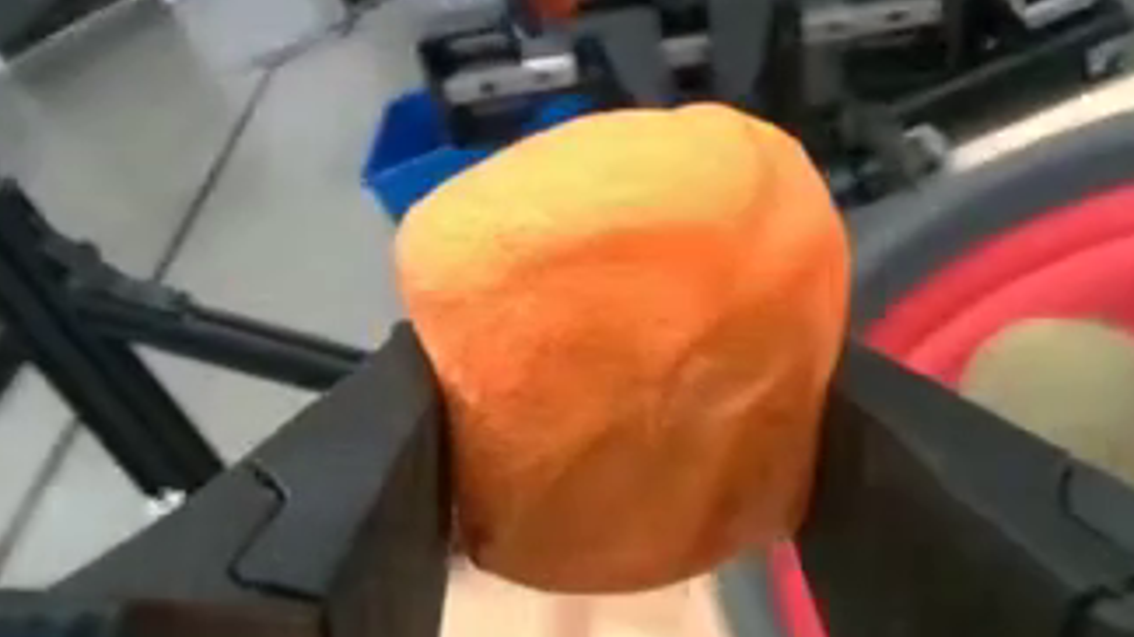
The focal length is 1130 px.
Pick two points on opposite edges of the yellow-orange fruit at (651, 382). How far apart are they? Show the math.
True size: about 4.0 cm
Opposite edges: (588, 117), (697, 573)
Size in pixels = sqrt((697 - 588)^2 + (573 - 117)^2) = 469 px
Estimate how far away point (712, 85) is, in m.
0.368
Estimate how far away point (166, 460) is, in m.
0.584
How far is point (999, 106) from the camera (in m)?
2.138
